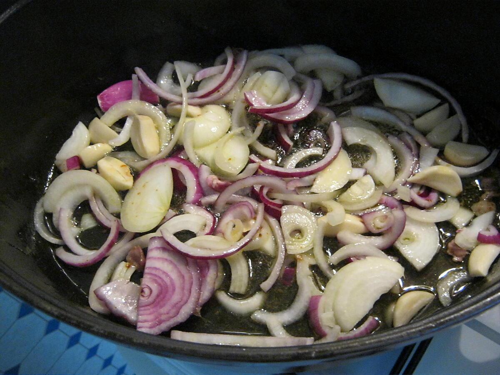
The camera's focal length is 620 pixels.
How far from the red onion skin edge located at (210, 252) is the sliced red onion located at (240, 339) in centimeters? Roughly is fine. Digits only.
5
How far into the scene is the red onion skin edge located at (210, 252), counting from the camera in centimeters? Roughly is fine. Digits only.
33
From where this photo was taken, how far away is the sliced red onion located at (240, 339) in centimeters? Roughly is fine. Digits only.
31
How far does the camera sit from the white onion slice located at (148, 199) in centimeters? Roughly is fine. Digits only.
35
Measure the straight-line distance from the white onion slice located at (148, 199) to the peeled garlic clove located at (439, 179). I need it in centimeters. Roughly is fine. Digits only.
17
